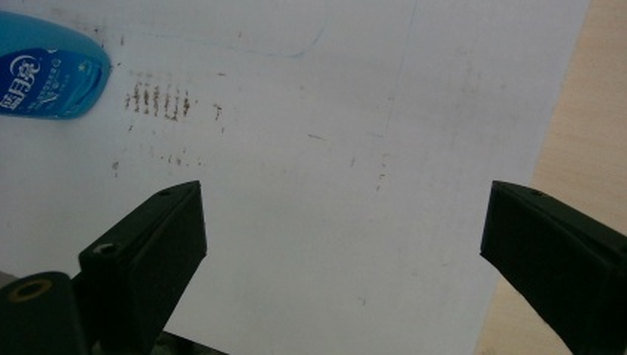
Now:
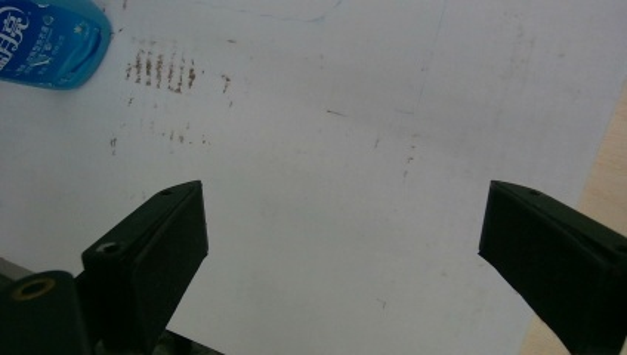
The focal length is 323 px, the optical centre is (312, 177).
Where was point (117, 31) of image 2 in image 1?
[116, 65]
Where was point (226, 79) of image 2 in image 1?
[218, 107]
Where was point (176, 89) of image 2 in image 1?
[172, 117]
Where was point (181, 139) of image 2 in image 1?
[178, 162]
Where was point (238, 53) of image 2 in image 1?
[228, 85]
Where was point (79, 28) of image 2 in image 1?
[82, 67]
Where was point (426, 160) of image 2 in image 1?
[395, 176]
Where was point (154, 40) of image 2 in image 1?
[150, 73]
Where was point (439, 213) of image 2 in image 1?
[408, 222]
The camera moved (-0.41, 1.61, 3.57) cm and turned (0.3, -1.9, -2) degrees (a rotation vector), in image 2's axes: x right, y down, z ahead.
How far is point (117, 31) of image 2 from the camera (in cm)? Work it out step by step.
Same point in image 1: (116, 65)
Lens distortion: small
Without the rotation = (116, 65) rotated by (-0.3, 1.9, 2) degrees = (135, 63)
Disparity in y = 63 − 31 = 32 px
Pixels from centre = 63 − 177 = -114 px
Depth = (focal length × move down − pixels from centre × move ahead) ÷ disparity = (323 × 1.61 − (-114) × 3.57) ÷ 32 = (520.03 − (-406.98)) ÷ 32 = 927.01 ÷ 32 = 29.0 cm
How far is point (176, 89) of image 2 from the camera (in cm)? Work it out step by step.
Same point in image 1: (172, 117)
Lens distortion: small
Without the rotation = (172, 117) rotated by (-0.3, 1.9, 2) degrees = (187, 115)
Disparity in y = 115 − 89 = 26 px
Pixels from centre = 115 − 177 = -62 px
Depth = (focal length × move down − pixels from centre × move ahead) ÷ disparity = (323 × 1.61 − (-62) × 3.57) ÷ 26 = (520.03 − (-221.34)) ÷ 26 = 741.37 ÷ 26 = 28.5 cm
